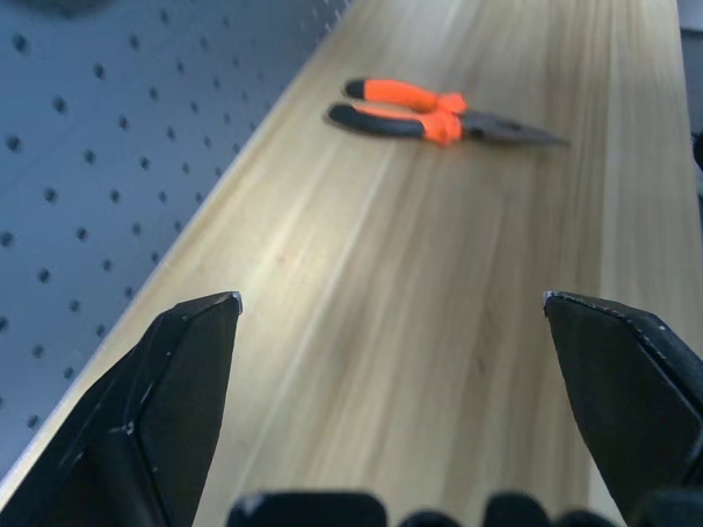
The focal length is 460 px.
| nearer to lens (point (620, 200) / point (109, 294)) | point (109, 294) |
| measured distance point (259, 210) to point (565, 159) (millimeters) | 212 |
| dist point (620, 200) to point (127, 236) (millimeters) | 293 |
| point (195, 26) compared to point (565, 159), nearer | point (195, 26) |
| point (504, 204) observed depth (millimeters) | 296 |
| point (259, 210) range from camera (millimeters) | 300 |
| point (127, 236) depth from viewpoint (millimeters) | 234 |
| point (195, 26) distance from point (504, 204) (millimeters) | 207 |
